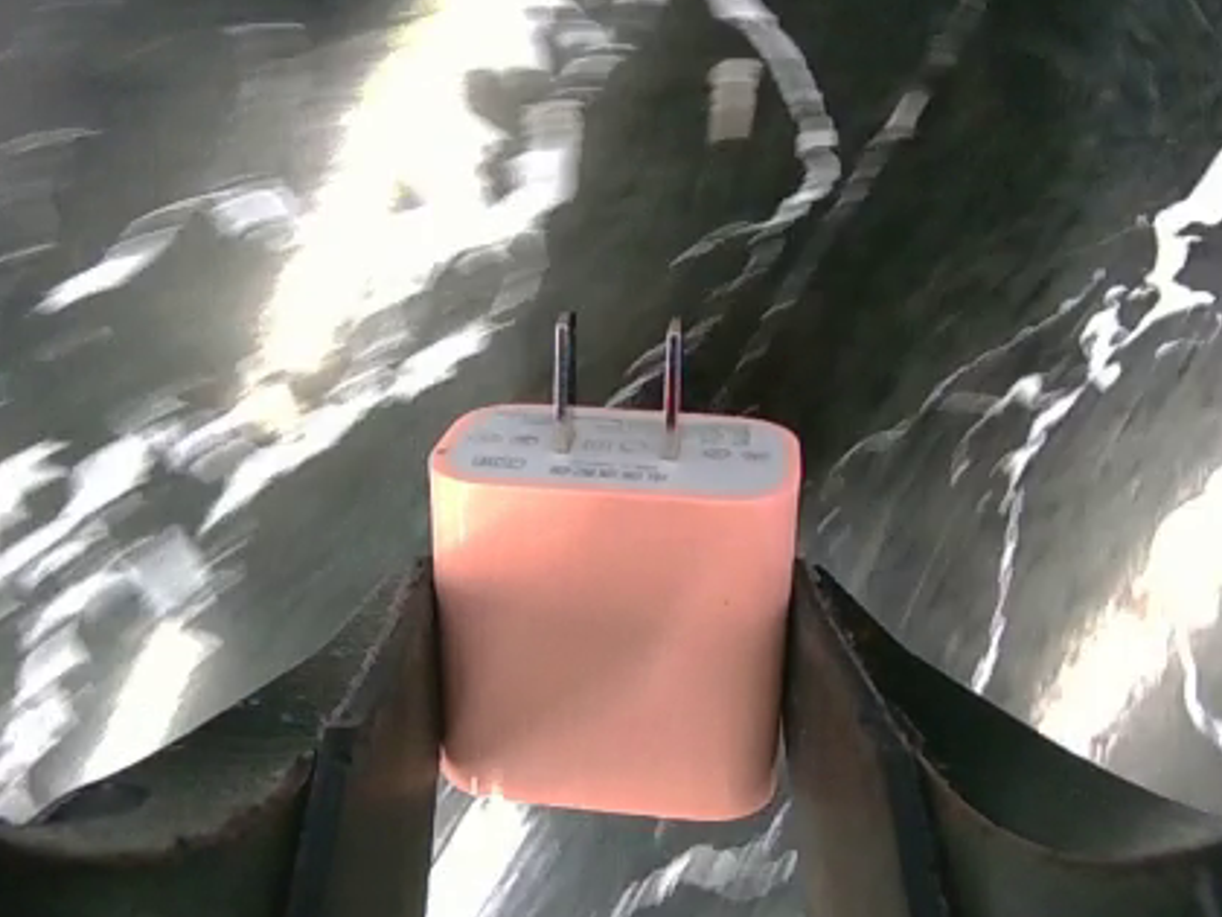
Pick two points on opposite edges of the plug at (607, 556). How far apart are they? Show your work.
Real span ≈ 4.7 cm
Endpoints: (587, 807), (619, 412)
Span in pixels = √((619 − 587)² + (807 − 412)²) = 396 px
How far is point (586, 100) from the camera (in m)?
0.168
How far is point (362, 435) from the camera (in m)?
0.191
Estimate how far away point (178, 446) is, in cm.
19.9
